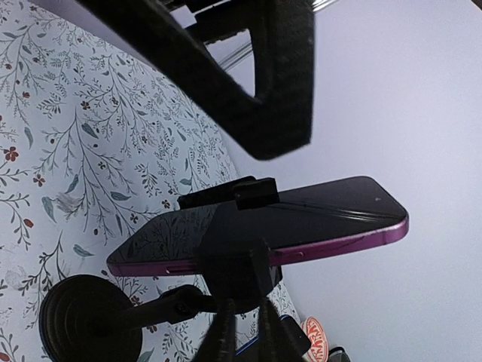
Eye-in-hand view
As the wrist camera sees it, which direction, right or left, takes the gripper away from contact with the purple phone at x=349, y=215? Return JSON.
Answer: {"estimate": "left"}
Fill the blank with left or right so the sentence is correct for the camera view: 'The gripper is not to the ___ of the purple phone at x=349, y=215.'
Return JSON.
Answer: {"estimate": "right"}
